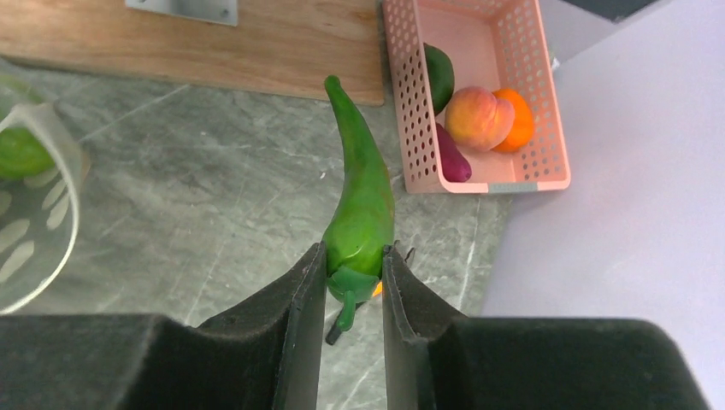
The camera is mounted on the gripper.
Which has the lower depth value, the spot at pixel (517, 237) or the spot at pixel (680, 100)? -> the spot at pixel (680, 100)
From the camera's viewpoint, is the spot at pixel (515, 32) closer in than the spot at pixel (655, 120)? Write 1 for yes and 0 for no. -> 0
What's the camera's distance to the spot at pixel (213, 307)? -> 348 mm
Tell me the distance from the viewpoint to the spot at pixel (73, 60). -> 320 mm
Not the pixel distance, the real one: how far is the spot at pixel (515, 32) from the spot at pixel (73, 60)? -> 528 mm
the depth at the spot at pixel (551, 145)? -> 489 mm
